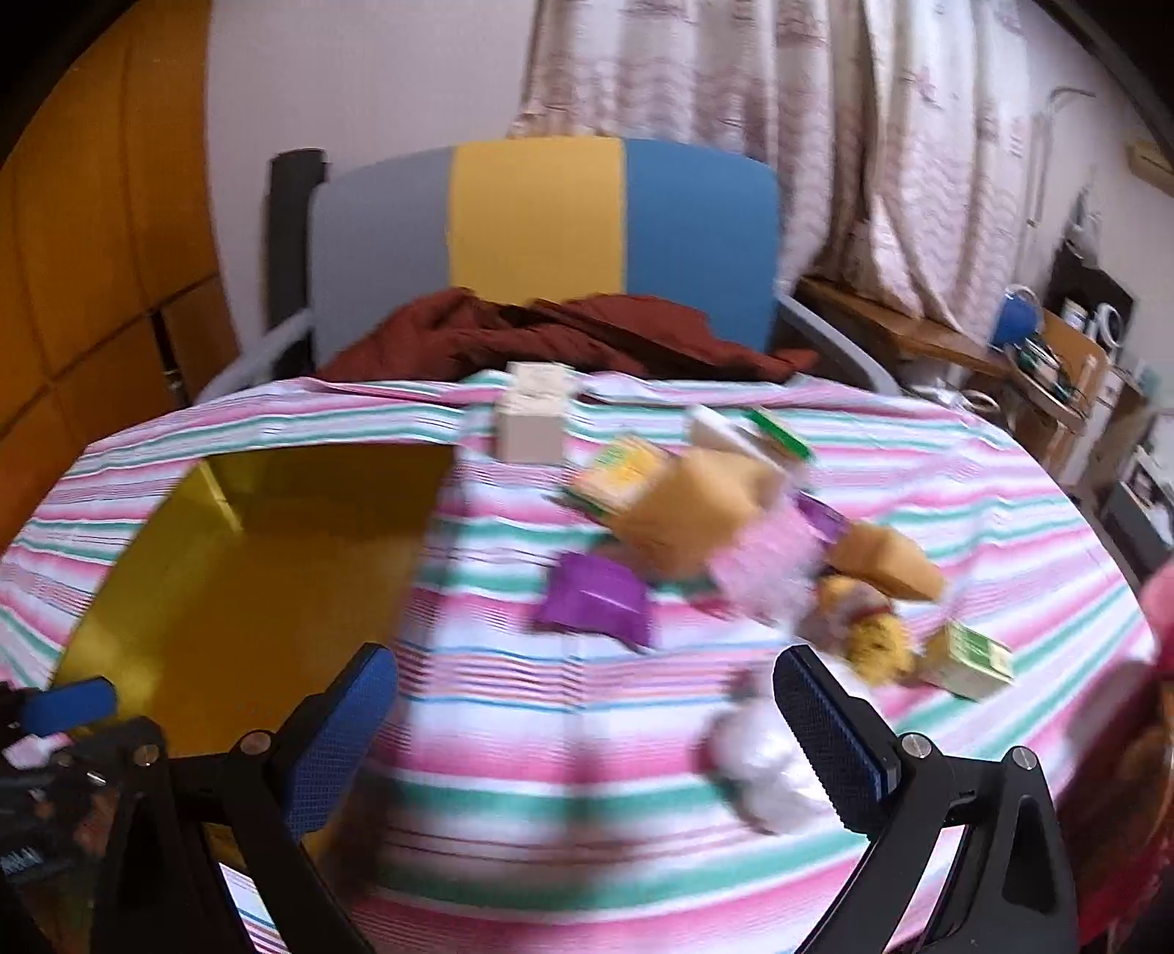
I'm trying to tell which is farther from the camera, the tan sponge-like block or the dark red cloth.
the dark red cloth
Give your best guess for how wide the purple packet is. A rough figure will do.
about 6 cm
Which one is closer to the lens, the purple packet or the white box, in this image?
the purple packet
